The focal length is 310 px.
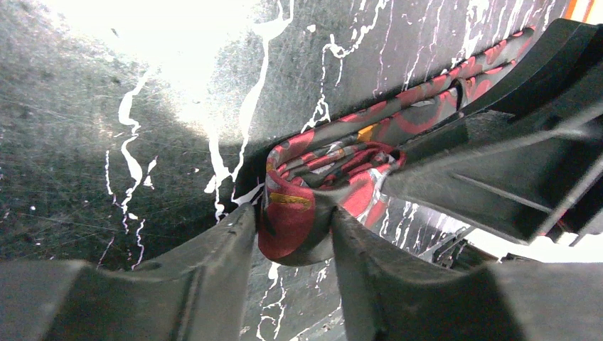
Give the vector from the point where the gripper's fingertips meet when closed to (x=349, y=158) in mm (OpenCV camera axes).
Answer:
(31, -26, 15)

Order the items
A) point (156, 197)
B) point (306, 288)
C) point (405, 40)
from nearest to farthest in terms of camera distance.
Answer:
1. point (156, 197)
2. point (405, 40)
3. point (306, 288)

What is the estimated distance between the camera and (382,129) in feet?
0.633

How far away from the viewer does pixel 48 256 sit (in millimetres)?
96

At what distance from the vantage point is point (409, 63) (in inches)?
8.19

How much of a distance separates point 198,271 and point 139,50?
70mm

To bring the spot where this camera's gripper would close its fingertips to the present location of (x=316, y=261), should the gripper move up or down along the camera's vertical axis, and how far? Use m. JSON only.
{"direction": "down", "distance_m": 0.023}

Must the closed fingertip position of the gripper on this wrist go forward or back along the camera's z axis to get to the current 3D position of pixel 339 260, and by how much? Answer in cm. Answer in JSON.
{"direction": "back", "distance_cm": 2.4}

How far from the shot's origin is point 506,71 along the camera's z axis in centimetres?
32.9

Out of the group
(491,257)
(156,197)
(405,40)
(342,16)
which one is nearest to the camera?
(156,197)

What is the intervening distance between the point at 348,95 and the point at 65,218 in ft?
0.463

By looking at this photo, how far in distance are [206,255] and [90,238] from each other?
0.163 feet

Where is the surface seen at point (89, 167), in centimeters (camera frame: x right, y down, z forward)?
(-6.5, -0.2, 9.5)

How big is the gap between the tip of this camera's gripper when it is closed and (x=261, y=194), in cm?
1.7

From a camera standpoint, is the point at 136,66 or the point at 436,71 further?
the point at 436,71

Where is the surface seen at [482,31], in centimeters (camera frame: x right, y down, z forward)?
(17.2, -13.1, 28.0)

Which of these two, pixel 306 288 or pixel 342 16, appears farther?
pixel 306 288

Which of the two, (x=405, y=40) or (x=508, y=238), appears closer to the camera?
(x=508, y=238)

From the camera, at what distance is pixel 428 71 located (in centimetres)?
23.2

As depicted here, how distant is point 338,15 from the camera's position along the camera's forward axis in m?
0.146

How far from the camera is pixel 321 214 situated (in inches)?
5.12

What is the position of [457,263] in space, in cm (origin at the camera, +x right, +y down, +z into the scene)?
(26.6, 14.9, 50.2)

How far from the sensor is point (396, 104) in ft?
0.658

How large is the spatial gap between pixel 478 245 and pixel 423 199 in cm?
43.3

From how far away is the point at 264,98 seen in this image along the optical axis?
133 millimetres

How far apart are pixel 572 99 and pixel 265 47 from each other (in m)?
0.131

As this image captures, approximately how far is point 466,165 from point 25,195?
7.03 inches
